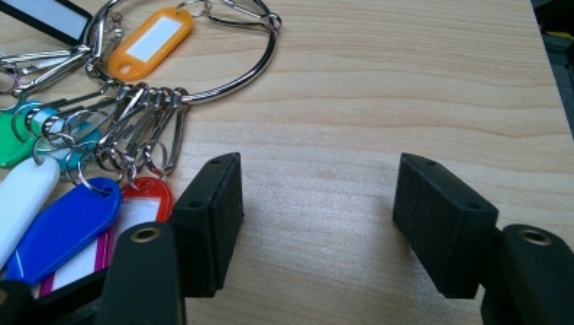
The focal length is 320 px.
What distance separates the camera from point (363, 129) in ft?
0.415

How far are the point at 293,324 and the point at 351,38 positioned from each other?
127 millimetres

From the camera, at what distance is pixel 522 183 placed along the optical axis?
0.113 metres

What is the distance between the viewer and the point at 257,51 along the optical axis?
149 millimetres

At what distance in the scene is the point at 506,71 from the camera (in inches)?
5.52

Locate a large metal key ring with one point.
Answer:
(205, 51)

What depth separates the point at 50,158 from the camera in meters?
0.111

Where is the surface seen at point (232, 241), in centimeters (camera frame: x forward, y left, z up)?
(8.6, 1.5, -2.2)

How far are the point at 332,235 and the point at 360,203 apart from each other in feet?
0.051

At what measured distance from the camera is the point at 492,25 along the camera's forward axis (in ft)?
0.511

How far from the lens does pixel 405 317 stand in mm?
93

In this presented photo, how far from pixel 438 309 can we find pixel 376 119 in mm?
72

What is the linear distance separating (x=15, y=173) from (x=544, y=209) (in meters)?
0.183

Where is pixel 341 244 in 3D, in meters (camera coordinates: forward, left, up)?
(0.105, -0.018, -0.027)

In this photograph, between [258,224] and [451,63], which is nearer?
[258,224]

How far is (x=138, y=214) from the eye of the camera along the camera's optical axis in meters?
0.104

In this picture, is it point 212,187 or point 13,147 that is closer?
point 212,187

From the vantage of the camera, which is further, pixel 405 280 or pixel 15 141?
pixel 15 141
